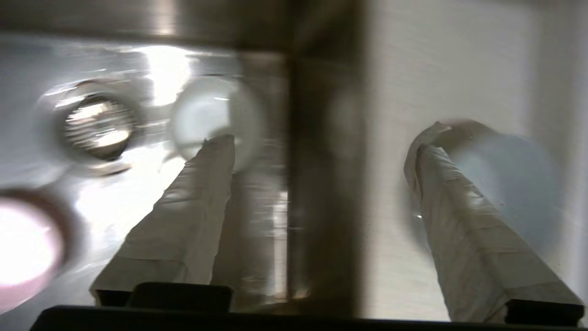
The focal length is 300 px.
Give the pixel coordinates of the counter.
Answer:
[390, 92]

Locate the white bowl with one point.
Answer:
[212, 113]

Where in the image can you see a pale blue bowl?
(510, 183)

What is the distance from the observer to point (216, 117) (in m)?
0.40

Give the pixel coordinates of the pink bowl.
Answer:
(22, 243)
